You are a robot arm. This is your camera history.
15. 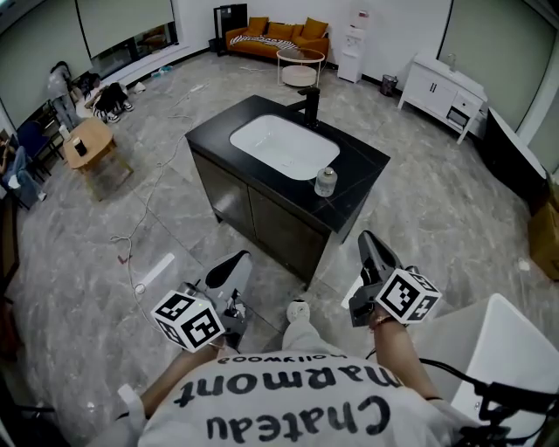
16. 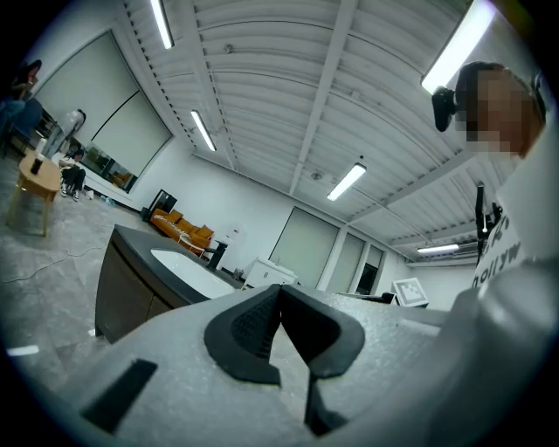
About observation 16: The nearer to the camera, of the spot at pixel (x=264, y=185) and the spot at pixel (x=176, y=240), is the spot at pixel (x=176, y=240).
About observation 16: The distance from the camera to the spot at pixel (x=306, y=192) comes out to 3.64 metres.
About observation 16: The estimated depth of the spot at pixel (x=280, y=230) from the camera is 3.80 metres.
